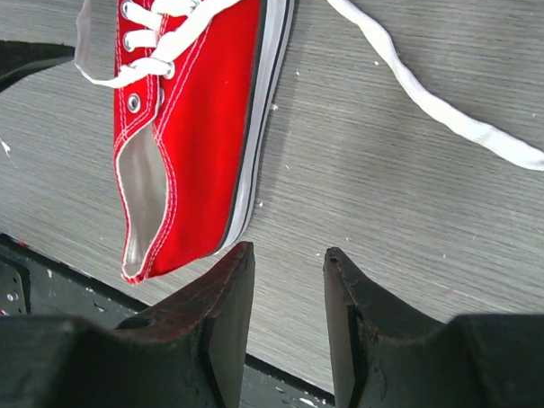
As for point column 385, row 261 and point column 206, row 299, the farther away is point column 385, row 261.
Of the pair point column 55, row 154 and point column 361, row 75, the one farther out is point column 55, row 154.
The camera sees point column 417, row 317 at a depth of 3.0 inches.
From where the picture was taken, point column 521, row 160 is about 7.0 inches away.
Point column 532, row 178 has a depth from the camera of 7.1 inches.
